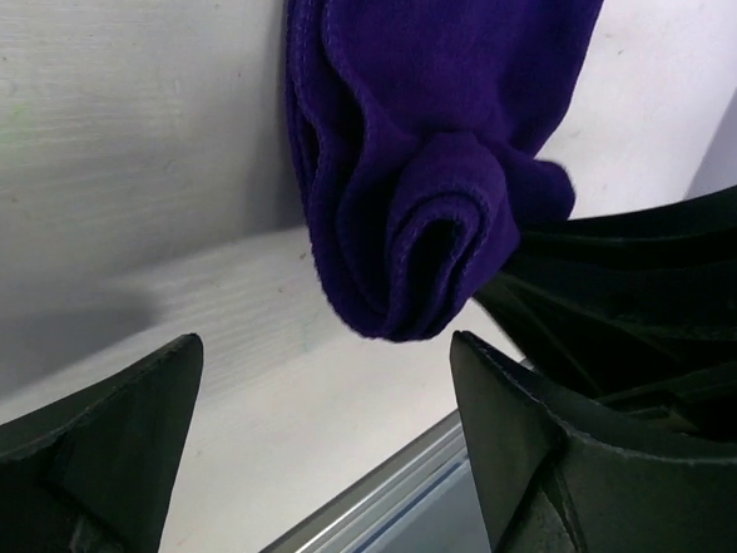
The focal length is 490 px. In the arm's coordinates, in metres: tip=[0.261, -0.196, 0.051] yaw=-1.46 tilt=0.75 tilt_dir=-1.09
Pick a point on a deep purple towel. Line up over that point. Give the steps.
Deep purple towel: at (436, 60)
Where the gripper would land: (251, 272)
Offset right in the image ≈ 0.077 m
Offset up in the image ≈ 0.064 m
Image right, in the arm's axes = (cos(yaw), sin(yaw)) = (cos(-1.46), sin(-1.46)) = (0.111, -0.994)
Image up, in the arm's axes = (-sin(yaw), cos(yaw)) = (0.994, 0.111)
Move = offset right * image right + offset up * image up = 0.077 * (0.111, -0.994) + 0.064 * (0.994, 0.111) = (0.072, -0.069) m
Target = tip + move = (0.261, -0.196) + (0.072, -0.069) = (0.333, -0.265) m
Length of the move = sqrt(0.072^2 + (-0.069)^2) = 0.100 m
Lined up before moving (within 0.02 m)? 0.100 >= 0.02, so no
